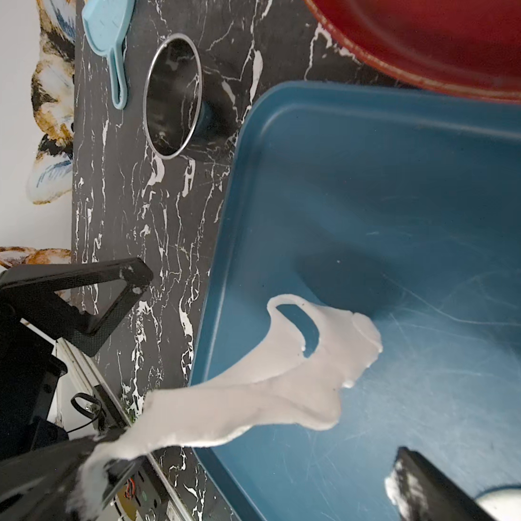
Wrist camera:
Is the arm lined up on the blue tray at column 513, row 232, give or take 2 in? Reply YES or NO.
NO

In the direction the fingers point, how far is the blue tray at column 513, row 232 ahead of the jaws?
2.2 in

